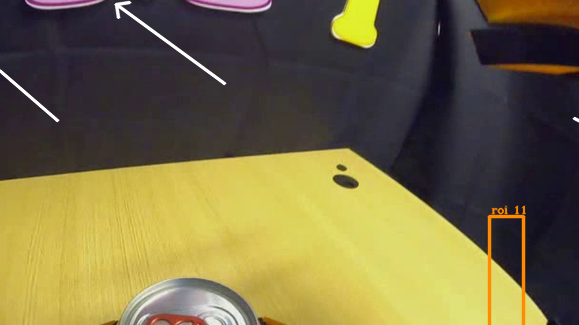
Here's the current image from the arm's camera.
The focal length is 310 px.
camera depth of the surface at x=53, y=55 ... 312 millimetres
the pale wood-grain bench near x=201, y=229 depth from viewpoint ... 430 millimetres
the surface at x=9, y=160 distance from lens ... 357 millimetres
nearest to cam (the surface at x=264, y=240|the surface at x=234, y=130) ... the surface at x=264, y=240
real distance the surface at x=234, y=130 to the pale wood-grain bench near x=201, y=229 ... 249 millimetres
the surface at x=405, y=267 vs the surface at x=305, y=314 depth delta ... 123 millimetres
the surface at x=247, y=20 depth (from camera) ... 452 millimetres
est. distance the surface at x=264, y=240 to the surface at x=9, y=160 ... 463 millimetres
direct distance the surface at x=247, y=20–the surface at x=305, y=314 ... 490 millimetres
